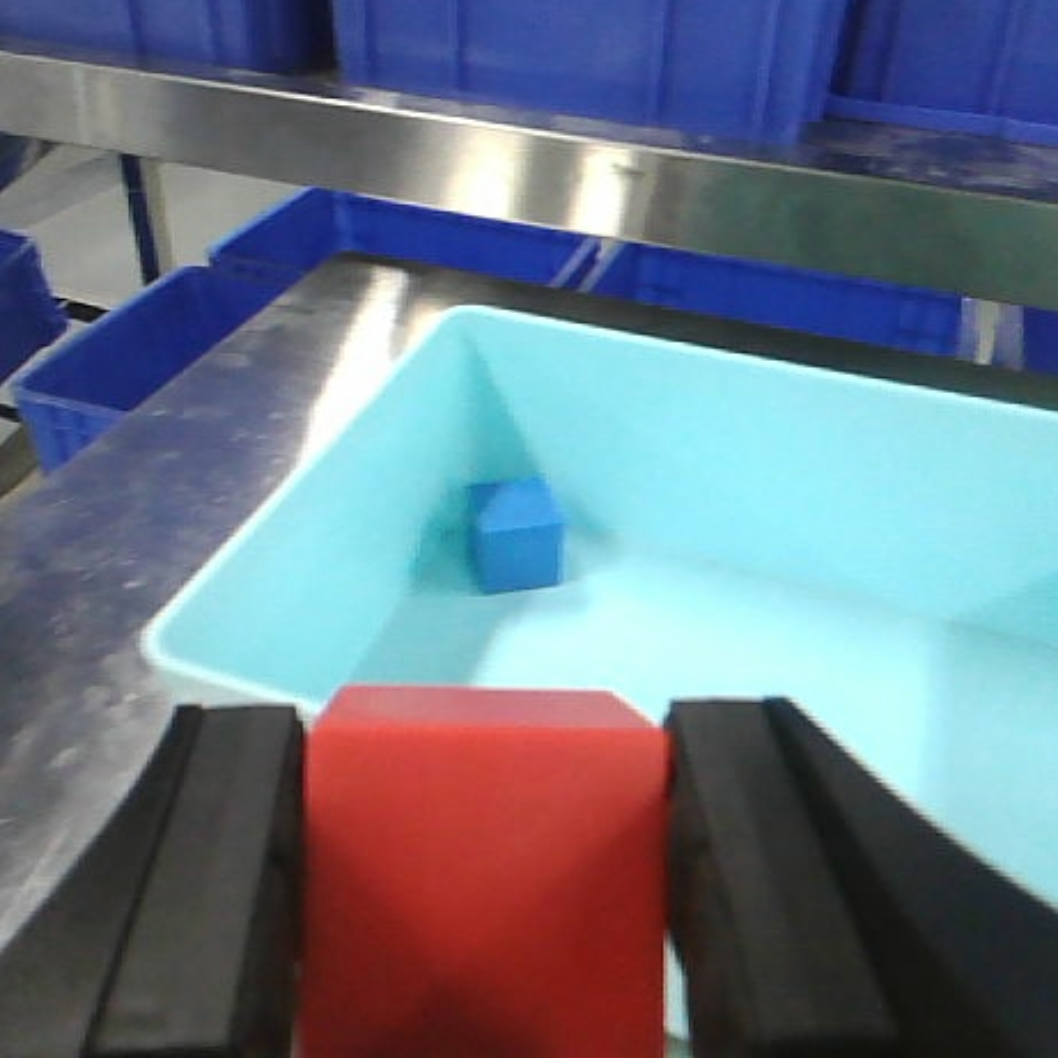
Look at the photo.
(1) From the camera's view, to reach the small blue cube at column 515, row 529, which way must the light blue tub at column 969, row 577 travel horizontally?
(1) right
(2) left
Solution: (2) left
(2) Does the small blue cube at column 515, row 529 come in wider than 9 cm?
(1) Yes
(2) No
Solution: (2) No
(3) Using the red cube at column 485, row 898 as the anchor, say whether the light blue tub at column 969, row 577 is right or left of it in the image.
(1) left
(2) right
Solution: (2) right
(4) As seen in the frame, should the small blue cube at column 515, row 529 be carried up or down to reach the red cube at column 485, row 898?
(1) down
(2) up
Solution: (1) down
